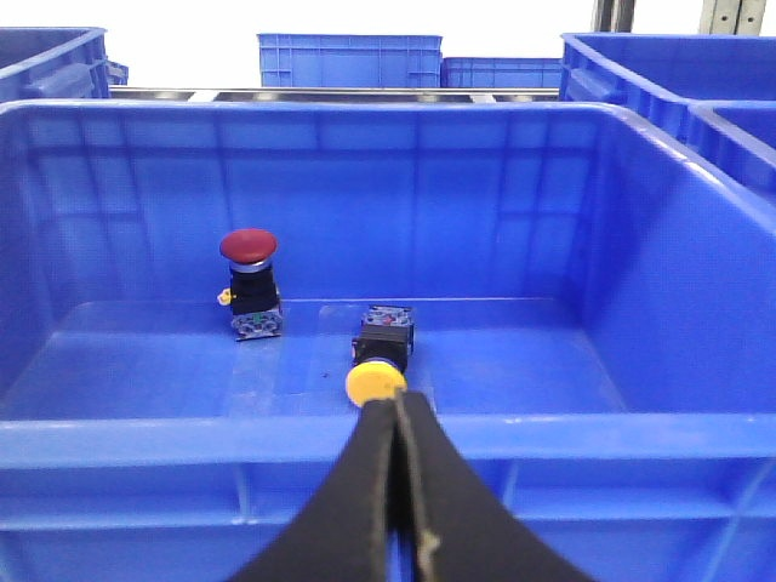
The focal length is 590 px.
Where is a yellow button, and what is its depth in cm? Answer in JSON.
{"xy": [372, 381], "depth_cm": 35.8}
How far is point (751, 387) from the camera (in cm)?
25.7
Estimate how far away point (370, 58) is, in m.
1.150
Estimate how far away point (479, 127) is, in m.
0.398
